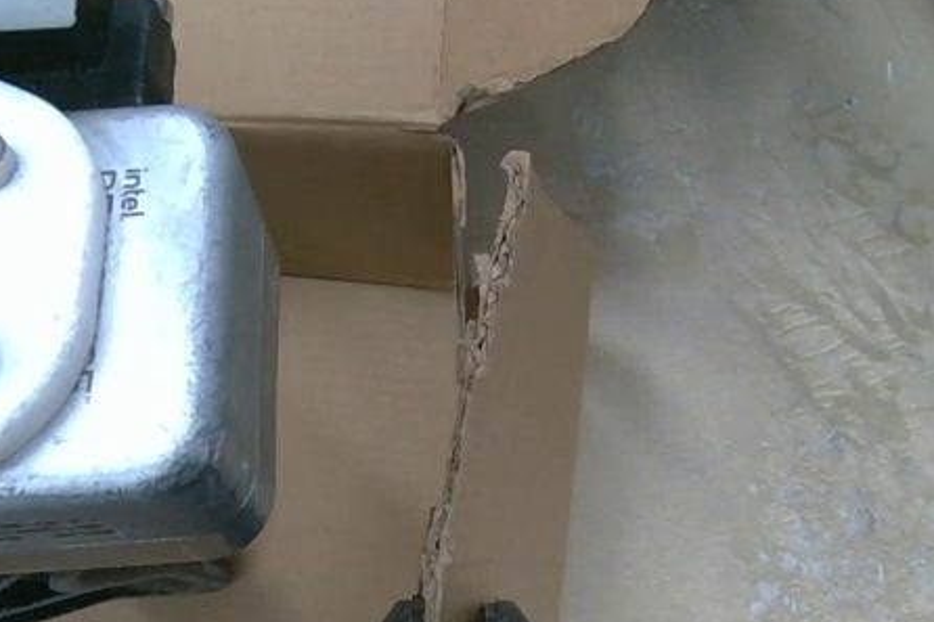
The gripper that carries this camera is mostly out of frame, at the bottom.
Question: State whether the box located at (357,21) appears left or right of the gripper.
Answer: Left.

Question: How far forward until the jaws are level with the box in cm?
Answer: 12.2 cm.

